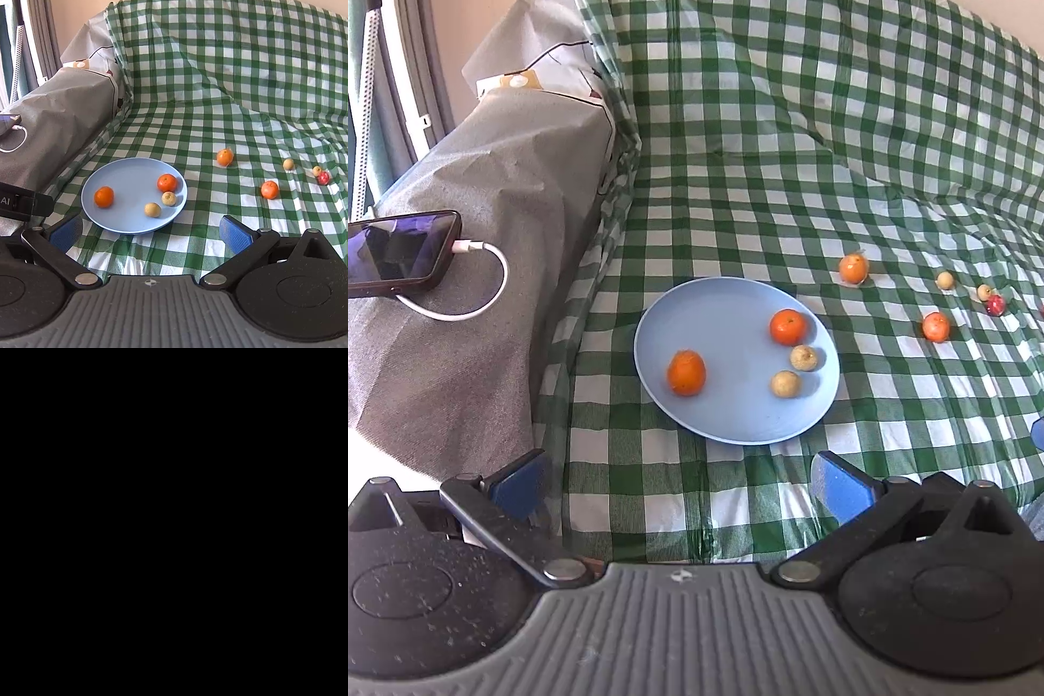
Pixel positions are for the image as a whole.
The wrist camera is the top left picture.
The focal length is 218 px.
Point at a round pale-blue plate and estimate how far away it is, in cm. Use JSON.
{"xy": [101, 217], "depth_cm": 36.5}
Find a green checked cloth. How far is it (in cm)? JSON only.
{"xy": [212, 121], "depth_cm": 61.4}
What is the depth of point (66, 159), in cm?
46.5
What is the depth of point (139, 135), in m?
0.59
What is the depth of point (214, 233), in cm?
33.5
